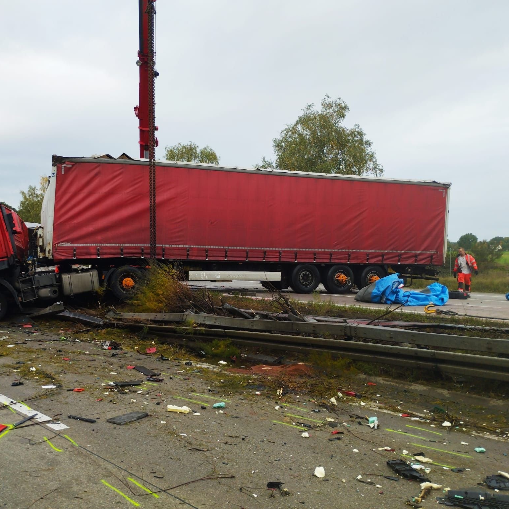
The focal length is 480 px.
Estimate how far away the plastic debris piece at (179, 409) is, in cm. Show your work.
Edge pixels: (166, 408), (191, 410)
Physical size ≈ 23.7 cm
Size in the image = √((191 - 166)² + (410 - 408)²) = 25 px
Depth = focal length × physical size / size in the image = 480 × 23.7 / 25 = 455.0 cm
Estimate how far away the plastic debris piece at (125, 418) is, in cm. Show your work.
Edge pixels: (110, 423), (147, 412)
Physical size ≈ 34.8 cm
Size in the image = √((147 - 110)² + (423 - 412)²) = 39 px
Depth = focal length × physical size / size in the image = 480 × 34.8 / 39 = 428.3 cm
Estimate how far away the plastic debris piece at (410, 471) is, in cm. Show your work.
Edge pixels: (386, 461), (428, 480)
Physical size ≈ 31.5 cm
Size in the image = √((428 - 386)² + (480 - 461)²) = 46 px
Depth = focal length × physical size / size in the image = 480 × 31.5 / 46 = 328.7 cm
